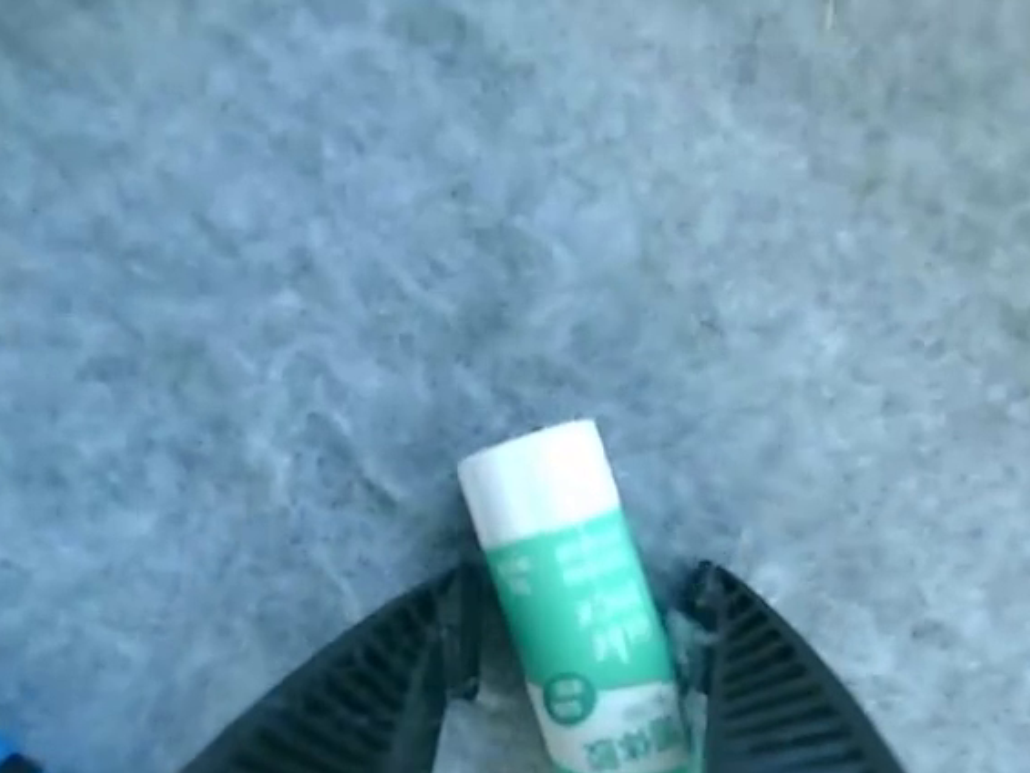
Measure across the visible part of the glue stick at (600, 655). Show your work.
Physical size ≈ 2.1 cm
Edges: (525, 679), (667, 634)
Size in the image = √((667 - 525)² + (679 - 634)²) = 149 px
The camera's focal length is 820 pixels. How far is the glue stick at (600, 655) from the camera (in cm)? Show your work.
Distance = focal length · physical size / size in the image = 820 · 2.1 / 149 = 11.6 cm
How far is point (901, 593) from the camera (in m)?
0.126
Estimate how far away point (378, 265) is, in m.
0.124
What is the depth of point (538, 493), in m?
0.109
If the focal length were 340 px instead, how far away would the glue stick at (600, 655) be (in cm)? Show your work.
Distance = focal length · physical size / size in the image = 340 · 2.1 / 149 = 4.8 cm
